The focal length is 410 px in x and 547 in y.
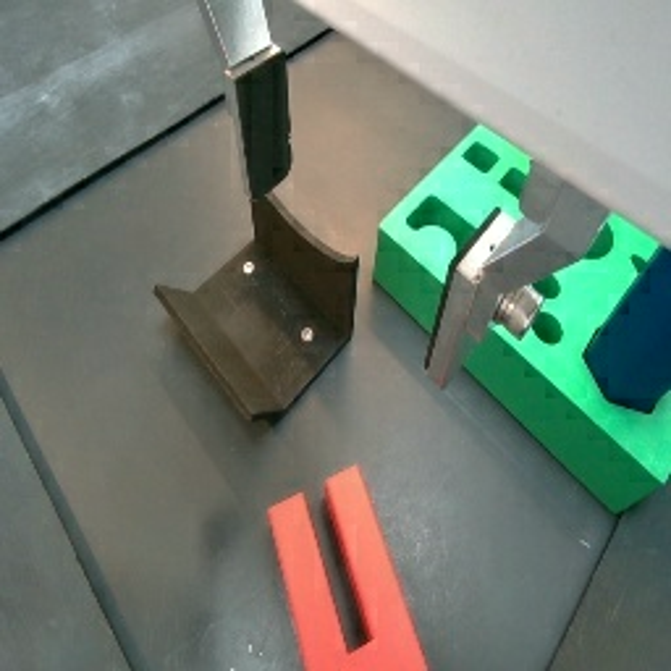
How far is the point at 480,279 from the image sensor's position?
0.362 feet

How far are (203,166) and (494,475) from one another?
1.186 feet

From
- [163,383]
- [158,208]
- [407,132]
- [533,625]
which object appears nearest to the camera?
[533,625]

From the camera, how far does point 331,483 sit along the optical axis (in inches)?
10.53

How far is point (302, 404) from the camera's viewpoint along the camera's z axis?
31.8cm

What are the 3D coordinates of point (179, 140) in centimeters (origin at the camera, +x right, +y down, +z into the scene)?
(-16.6, -16.4, 45.6)

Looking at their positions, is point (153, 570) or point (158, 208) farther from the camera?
point (158, 208)

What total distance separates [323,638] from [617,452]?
20.2cm

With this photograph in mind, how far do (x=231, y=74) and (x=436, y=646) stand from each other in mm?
259

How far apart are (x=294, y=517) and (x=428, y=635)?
0.099 m

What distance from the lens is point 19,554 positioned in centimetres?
24.1

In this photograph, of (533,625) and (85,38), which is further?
(85,38)

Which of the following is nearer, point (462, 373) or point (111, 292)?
point (462, 373)

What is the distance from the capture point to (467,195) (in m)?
0.350

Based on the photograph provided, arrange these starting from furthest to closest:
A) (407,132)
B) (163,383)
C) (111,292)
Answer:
1. (407,132)
2. (111,292)
3. (163,383)

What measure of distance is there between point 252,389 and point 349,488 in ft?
0.294

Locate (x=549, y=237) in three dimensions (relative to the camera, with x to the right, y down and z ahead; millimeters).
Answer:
(49, -16, 89)

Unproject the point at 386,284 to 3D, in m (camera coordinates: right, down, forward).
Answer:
(0.052, -0.034, 0.361)

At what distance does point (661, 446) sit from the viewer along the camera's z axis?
10.00 inches

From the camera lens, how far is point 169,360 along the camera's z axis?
0.334 metres

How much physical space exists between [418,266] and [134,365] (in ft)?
0.772

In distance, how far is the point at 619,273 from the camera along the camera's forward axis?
0.315 metres

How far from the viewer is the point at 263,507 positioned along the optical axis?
0.934ft
